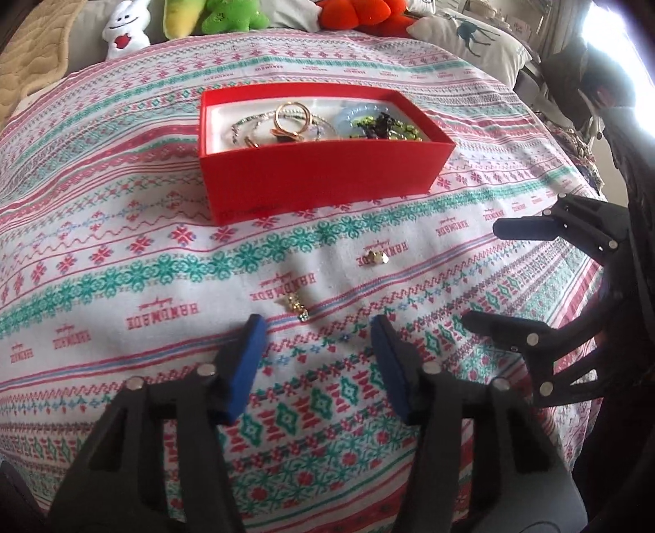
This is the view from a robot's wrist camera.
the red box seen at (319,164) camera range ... 0.141 m
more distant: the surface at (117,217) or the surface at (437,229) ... the surface at (437,229)
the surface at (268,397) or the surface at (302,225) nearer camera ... the surface at (268,397)
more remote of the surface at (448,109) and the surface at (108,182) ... the surface at (448,109)
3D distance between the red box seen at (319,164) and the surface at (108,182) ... 0.164 m
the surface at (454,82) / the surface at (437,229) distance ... 0.425 m
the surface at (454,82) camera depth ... 0.361 m
